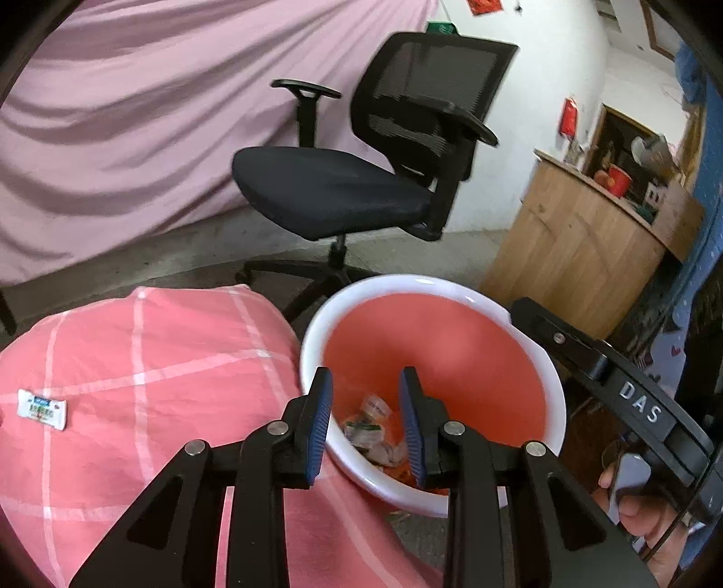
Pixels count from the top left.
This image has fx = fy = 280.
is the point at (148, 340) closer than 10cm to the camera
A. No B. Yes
A

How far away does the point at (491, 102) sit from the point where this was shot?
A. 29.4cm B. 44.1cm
B

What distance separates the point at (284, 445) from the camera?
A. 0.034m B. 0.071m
B

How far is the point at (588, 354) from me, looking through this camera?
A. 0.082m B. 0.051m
A

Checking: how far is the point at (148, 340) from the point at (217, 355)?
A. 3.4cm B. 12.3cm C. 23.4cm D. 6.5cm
D

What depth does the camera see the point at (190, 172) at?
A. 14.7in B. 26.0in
B

